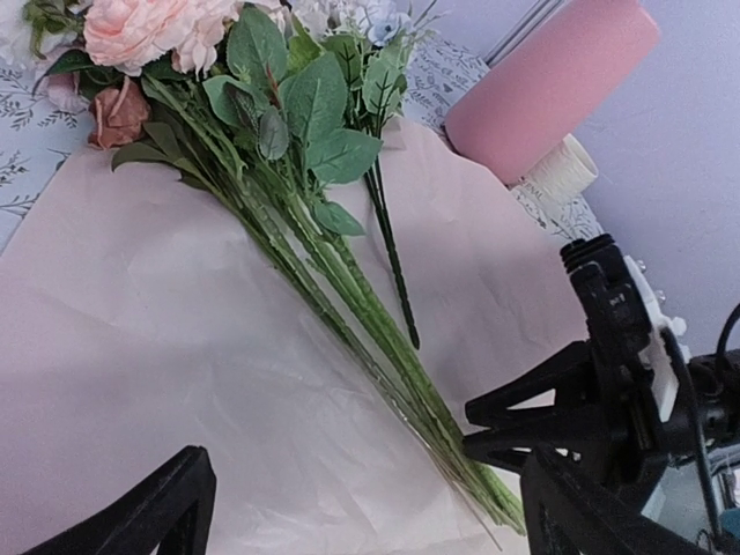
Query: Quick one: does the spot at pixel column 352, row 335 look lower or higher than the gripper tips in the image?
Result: higher
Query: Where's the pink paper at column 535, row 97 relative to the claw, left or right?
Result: right
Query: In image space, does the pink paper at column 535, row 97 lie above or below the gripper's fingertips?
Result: above
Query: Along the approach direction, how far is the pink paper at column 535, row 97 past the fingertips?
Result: 338 mm
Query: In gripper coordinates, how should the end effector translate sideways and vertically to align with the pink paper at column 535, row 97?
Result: right 174 mm, up 98 mm
